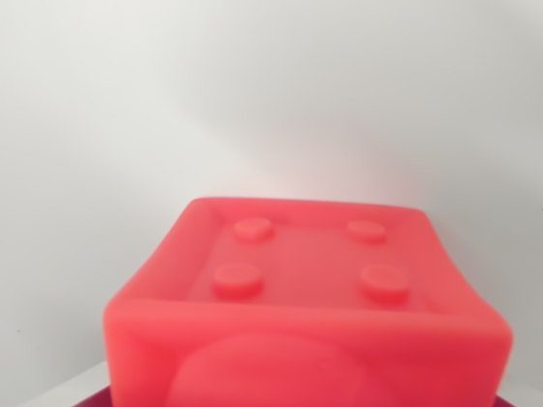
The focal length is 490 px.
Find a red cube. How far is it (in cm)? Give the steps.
Pixel: (279, 317)
Edge pixels: (105, 317), (500, 317)
Span in pixels = 500 − 105 = 395 px
Physical span ≈ 5.5 cm
Distance = focal length × physical span ÷ span in pixels = 490 × 5.5 ÷ 395 = 6.8 cm
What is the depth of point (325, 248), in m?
0.089
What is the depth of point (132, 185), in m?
0.114
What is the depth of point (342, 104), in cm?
10.9
